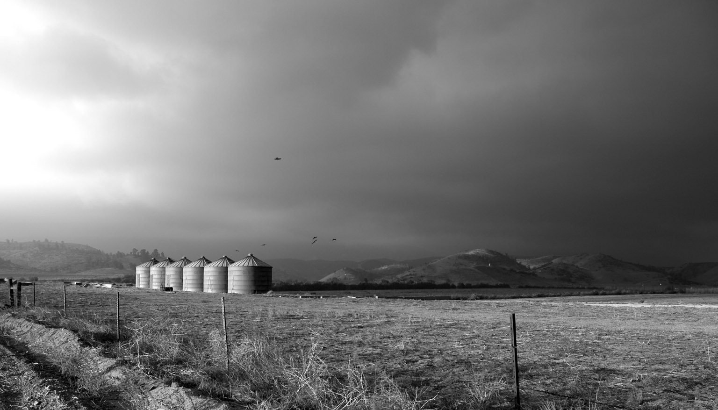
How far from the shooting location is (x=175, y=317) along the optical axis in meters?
24.8

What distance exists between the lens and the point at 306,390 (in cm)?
873

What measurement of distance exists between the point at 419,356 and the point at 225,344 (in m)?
5.35

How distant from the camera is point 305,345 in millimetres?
15492

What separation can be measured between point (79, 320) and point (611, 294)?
267 feet

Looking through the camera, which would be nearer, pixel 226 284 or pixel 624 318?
pixel 624 318

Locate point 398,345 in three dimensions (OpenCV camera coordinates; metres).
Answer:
(1.27, 4.56, 15.30)

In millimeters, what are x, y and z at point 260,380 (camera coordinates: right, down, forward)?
(-2052, 3639, 9773)

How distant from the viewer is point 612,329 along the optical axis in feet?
70.2

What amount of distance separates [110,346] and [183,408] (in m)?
6.95

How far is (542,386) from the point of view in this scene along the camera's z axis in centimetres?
1005

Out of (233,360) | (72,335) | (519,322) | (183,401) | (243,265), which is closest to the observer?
(183,401)

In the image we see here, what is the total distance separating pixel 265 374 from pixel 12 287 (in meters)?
28.1

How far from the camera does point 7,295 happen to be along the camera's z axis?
132 ft

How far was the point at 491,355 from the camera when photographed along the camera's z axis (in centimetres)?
1373

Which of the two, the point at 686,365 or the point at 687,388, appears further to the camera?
the point at 686,365

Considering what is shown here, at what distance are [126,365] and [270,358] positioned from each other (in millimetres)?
3643

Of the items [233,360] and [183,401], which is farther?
[233,360]

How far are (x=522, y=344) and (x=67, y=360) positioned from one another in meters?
13.7

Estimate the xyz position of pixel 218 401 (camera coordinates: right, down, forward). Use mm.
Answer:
(-2592, 3631, 8688)

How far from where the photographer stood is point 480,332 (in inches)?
757

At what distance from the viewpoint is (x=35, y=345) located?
16.0 m

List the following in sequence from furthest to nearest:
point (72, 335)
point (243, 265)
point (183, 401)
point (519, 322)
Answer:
point (243, 265)
point (519, 322)
point (72, 335)
point (183, 401)
